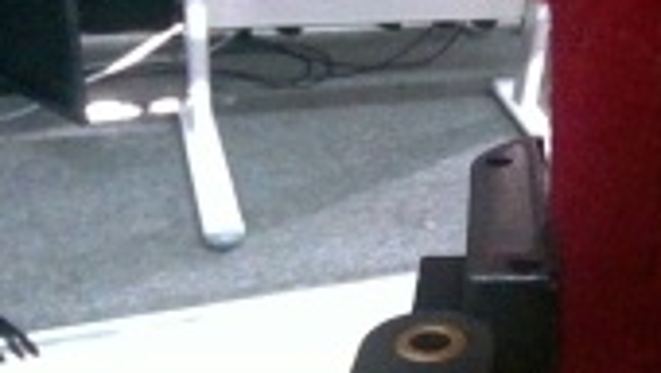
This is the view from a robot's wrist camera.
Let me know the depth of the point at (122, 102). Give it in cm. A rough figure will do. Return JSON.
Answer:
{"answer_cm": 197}
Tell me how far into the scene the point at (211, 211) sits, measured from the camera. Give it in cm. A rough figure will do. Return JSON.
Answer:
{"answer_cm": 159}
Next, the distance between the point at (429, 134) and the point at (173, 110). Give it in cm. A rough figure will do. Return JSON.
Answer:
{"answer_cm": 56}
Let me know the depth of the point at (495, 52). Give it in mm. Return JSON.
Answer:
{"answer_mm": 2320}
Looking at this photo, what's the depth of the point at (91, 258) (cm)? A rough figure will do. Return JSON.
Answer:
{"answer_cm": 153}
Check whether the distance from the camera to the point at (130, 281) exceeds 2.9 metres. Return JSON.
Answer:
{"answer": false}
